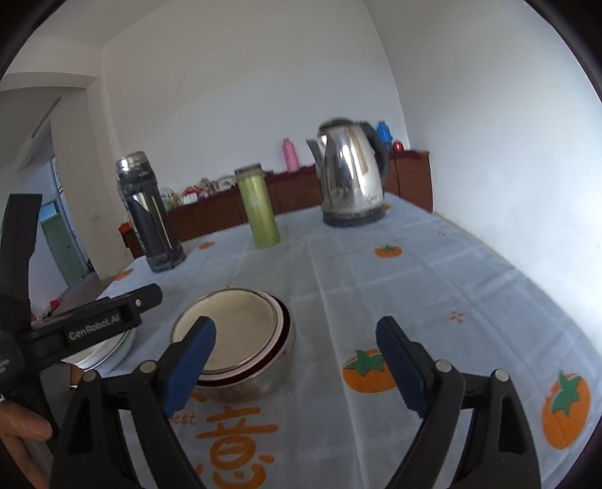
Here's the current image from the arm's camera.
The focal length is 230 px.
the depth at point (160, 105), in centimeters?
202.5 cm
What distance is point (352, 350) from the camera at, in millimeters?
220 mm
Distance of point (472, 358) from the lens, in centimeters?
15.8 cm
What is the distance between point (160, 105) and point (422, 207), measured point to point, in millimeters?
3334 mm
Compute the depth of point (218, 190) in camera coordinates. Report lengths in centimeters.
231.3 cm
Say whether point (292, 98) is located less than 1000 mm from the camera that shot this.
no
